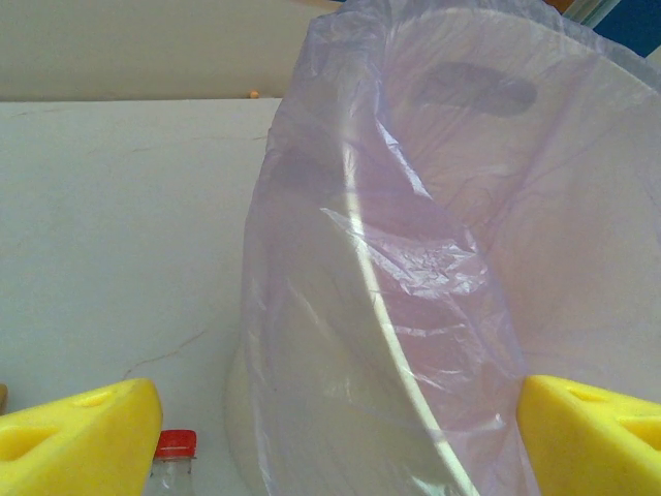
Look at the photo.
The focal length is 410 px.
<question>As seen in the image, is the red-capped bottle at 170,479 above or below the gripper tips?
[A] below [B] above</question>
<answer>[A]</answer>
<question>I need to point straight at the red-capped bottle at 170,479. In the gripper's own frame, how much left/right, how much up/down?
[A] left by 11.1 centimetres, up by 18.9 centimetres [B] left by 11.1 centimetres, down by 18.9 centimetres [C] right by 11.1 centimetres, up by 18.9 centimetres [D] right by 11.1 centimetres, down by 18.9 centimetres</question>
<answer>[B]</answer>
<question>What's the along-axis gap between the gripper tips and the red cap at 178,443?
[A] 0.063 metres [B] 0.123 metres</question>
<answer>[B]</answer>
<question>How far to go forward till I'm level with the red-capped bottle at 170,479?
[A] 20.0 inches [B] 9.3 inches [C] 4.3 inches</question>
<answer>[C]</answer>
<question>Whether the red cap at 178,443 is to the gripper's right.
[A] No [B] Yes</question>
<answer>[A]</answer>
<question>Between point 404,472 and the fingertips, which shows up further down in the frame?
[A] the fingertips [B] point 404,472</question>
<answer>[B]</answer>
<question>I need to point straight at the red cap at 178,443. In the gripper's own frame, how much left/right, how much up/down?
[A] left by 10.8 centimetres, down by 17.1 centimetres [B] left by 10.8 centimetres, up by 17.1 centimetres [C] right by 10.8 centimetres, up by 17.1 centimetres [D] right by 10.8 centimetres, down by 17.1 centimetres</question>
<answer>[A]</answer>
